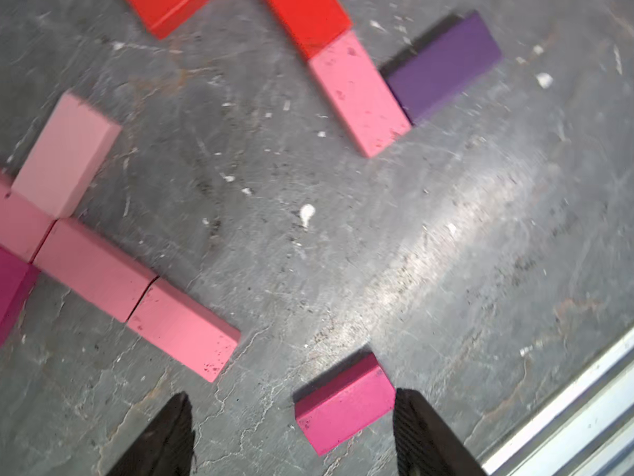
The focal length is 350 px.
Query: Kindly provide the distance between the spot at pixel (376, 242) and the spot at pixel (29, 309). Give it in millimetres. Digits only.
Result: 219
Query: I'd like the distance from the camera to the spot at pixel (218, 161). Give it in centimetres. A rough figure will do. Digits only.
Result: 20
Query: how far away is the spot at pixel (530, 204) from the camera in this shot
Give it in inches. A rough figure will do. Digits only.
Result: 9
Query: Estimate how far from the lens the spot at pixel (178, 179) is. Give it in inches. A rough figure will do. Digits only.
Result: 8
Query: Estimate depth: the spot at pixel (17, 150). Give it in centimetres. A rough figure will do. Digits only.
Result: 19
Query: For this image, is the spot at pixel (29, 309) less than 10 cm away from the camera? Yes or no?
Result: no
